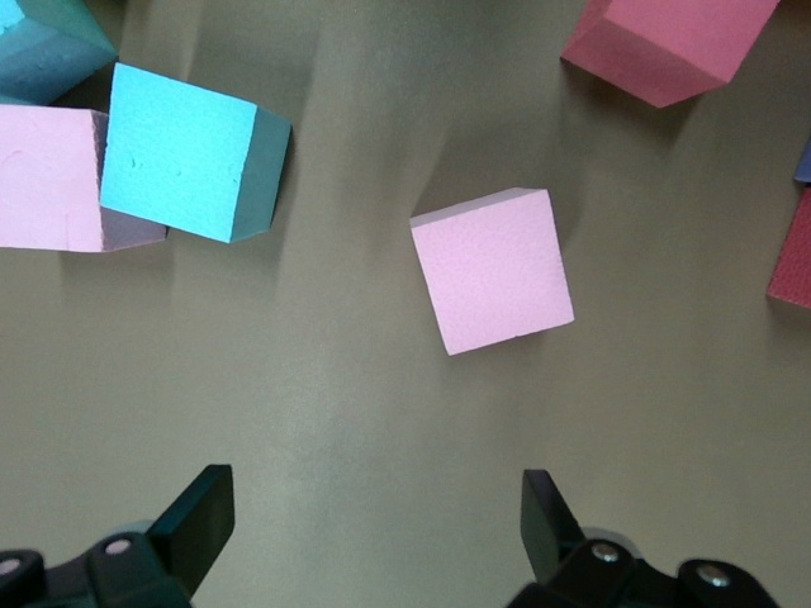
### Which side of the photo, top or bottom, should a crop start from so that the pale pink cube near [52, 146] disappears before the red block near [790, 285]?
top

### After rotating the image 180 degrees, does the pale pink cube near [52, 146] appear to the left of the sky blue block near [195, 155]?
no

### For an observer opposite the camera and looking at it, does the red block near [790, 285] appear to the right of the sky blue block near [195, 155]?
no

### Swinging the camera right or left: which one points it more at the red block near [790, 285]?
right

